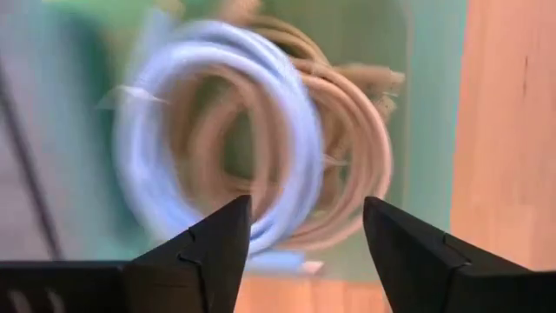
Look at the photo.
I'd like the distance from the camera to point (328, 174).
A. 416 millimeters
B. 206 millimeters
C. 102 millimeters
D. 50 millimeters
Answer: B. 206 millimeters
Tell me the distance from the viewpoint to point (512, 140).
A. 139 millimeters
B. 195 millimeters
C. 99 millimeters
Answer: B. 195 millimeters
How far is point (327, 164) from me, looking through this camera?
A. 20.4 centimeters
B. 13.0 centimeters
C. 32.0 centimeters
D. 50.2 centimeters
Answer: A. 20.4 centimeters
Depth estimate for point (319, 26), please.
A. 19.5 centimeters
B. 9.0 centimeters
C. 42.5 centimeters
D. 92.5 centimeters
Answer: A. 19.5 centimeters
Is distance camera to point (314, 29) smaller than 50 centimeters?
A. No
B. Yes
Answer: B. Yes
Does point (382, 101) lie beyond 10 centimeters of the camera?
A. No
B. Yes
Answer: B. Yes
